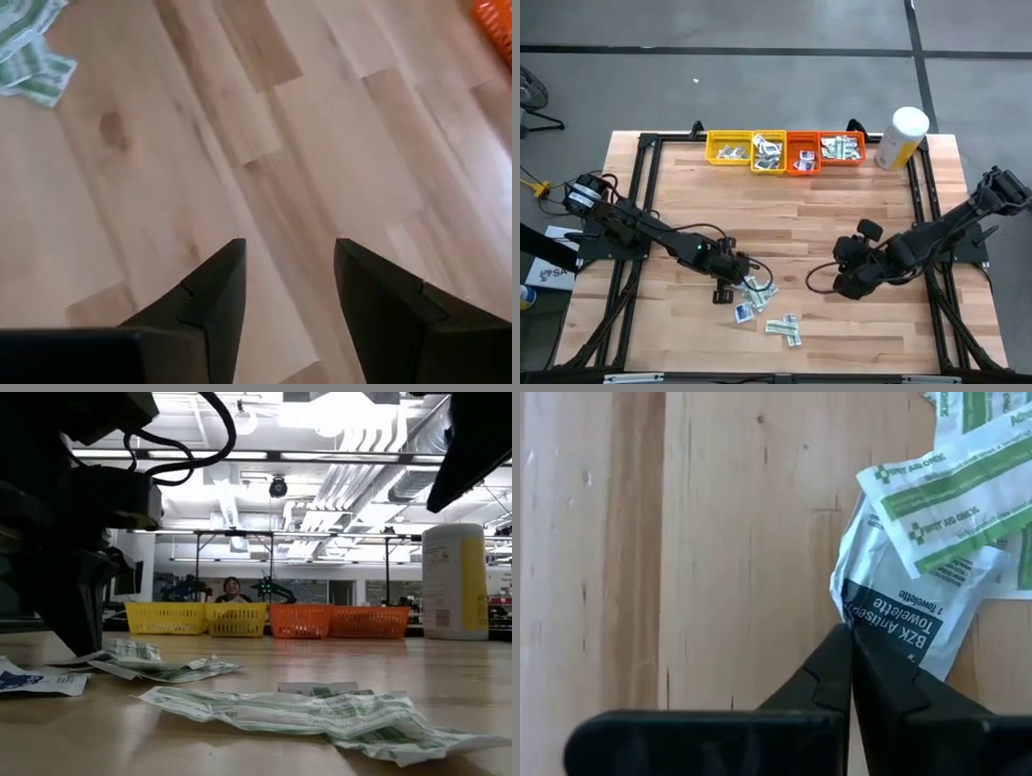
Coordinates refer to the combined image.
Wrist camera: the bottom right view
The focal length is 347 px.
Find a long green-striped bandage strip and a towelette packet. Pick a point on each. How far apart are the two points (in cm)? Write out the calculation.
Long green-striped bandage strip: at (1002, 478), depth ~ 9.1 cm
Towelette packet: at (907, 610), depth ~ 9.4 cm
Offset in the image plane ~ 4.3 cm
Depth offset = 9.4 - 9.1 = 0.3 cm
Total distance = sqrt(offset in the image plane**2 + depth offset**2) = sqrt(4.3**2 + 0.3**2) = 4.3 cm
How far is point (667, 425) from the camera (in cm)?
9.3
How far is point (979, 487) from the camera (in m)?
0.091
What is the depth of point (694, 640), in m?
0.095
